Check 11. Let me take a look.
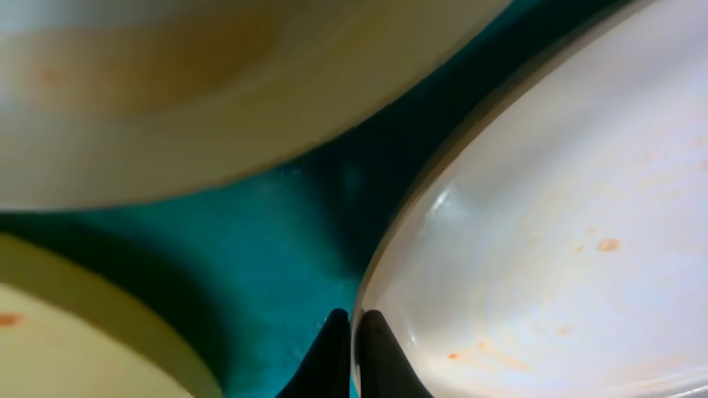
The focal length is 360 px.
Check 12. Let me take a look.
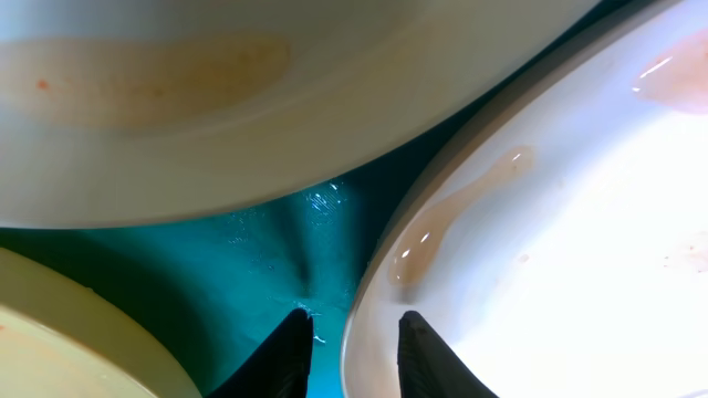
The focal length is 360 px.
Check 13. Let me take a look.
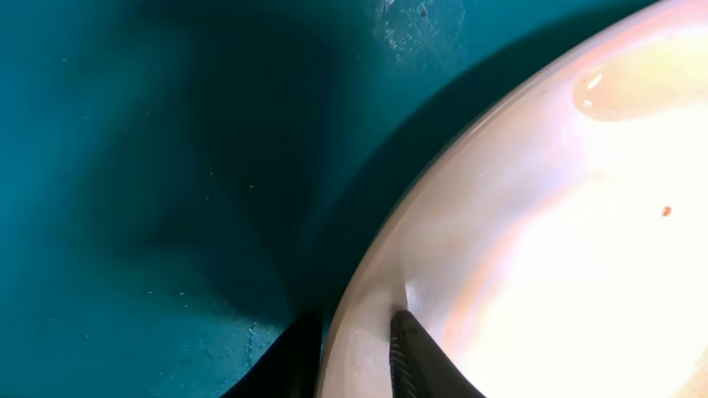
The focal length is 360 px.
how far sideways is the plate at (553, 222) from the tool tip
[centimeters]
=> right by 5.3 cm
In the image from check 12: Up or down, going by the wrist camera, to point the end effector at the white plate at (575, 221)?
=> up
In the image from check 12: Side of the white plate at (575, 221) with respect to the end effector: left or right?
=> right
